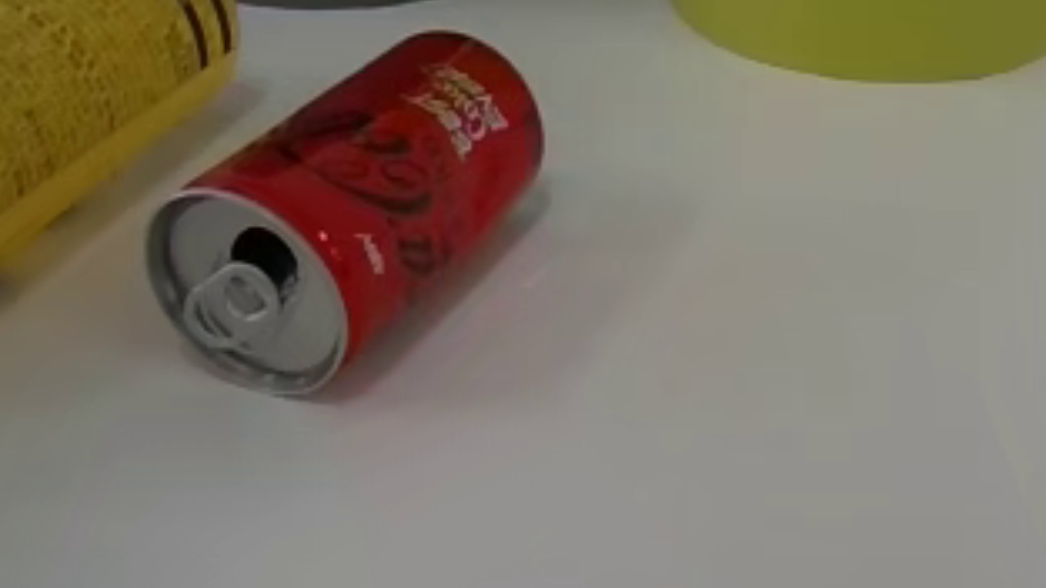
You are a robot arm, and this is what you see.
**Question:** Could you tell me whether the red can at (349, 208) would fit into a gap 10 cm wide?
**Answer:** Yes.

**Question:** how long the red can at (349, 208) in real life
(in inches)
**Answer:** Approx. 4.3 in.

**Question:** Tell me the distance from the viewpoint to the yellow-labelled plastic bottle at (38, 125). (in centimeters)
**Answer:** Approx. 32.7 cm.

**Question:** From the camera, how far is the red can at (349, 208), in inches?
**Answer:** Approx. 11.4 in.

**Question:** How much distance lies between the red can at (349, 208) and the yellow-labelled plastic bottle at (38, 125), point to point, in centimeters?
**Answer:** Approx. 10.0 cm.

